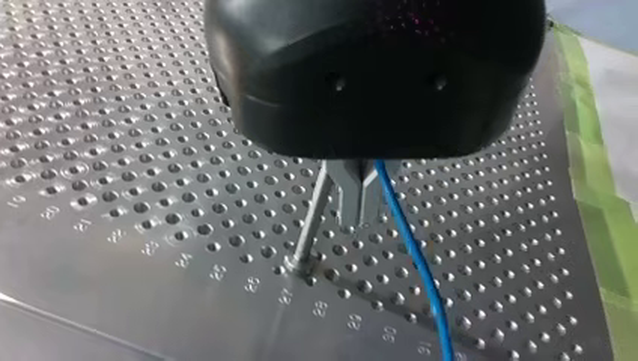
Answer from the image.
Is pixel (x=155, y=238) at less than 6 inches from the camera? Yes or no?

no

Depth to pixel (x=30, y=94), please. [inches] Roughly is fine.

13 inches

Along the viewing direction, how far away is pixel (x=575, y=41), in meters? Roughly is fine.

0.67 meters

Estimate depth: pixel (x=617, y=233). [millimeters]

359 millimeters

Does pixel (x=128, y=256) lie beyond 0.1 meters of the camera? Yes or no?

yes

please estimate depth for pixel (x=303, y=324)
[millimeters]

241 millimeters

